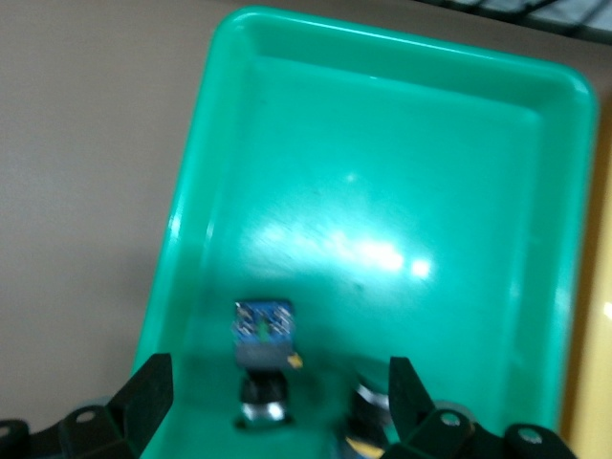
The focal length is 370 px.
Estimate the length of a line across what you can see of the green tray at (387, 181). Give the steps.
True span ≈ 25.2 cm
Edge pixels: (168, 227), (575, 280)
Span in pixels = √((575 - 168)² + (280 - 227)²) = 410 px
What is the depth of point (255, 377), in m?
0.217
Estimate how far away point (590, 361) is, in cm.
21.7
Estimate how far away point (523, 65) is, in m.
0.236
